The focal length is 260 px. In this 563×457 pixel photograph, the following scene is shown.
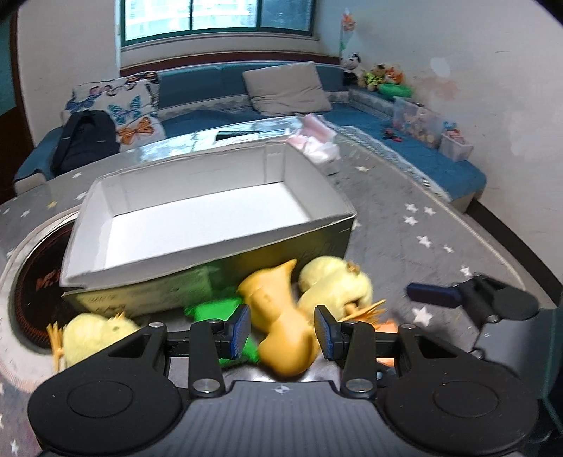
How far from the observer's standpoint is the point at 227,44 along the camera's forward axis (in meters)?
1.845

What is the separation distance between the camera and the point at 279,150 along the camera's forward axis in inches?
14.25

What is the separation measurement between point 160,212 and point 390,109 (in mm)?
1908

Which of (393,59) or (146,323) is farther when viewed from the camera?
(393,59)

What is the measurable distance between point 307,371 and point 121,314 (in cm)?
16.7

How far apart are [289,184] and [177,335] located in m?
0.319

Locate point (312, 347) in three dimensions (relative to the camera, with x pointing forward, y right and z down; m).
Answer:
(0.180, 0.022, 0.071)

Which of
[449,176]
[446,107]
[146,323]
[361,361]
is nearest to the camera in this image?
[361,361]

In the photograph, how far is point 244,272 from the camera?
0.222m

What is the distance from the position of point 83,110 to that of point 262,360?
163.1 centimetres

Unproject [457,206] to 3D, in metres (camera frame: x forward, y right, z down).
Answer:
(1.294, 1.037, -0.249)

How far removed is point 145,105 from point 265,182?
1.363 m

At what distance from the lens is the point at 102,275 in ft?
0.562

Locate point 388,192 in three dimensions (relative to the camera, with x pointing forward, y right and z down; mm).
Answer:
(413, 181, -96)

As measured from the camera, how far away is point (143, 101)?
120.6cm

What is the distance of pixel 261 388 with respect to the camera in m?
0.060

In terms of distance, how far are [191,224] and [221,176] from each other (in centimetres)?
8.5

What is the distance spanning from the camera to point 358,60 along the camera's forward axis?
187.5 centimetres

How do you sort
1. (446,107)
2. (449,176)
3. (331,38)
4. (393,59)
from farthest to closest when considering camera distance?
(331,38), (393,59), (446,107), (449,176)

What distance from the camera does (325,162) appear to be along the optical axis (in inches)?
16.01

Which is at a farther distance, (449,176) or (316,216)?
(449,176)

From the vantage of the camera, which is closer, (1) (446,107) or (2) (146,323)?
(2) (146,323)

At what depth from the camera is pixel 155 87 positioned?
1258 millimetres
